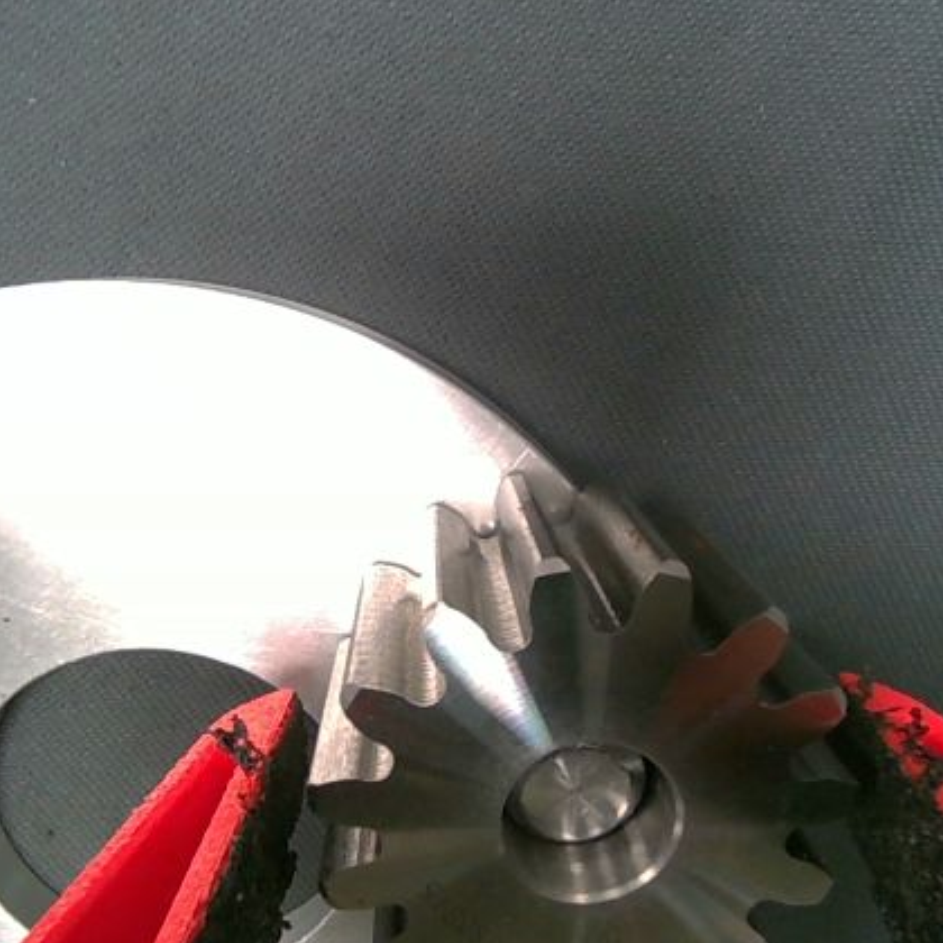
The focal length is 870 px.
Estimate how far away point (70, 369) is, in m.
0.09
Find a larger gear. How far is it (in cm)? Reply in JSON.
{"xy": [553, 784], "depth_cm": 8.2}
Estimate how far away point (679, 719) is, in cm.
7.6
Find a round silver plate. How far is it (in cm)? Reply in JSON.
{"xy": [113, 465], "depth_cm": 9.6}
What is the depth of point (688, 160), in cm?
9.8
